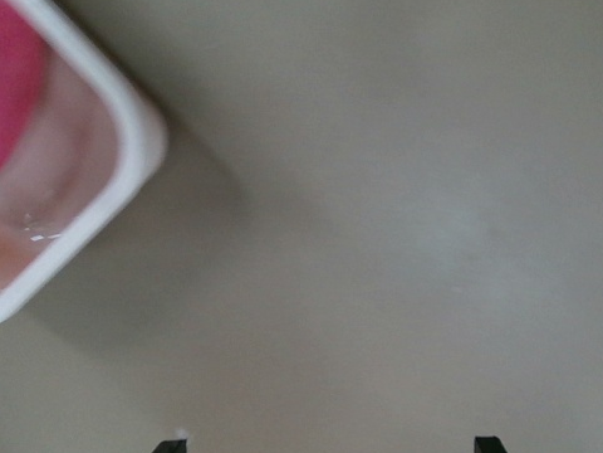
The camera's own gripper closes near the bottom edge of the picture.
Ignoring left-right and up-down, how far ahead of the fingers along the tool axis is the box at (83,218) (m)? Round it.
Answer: 0.18
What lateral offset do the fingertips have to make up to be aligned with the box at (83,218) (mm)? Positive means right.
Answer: -182
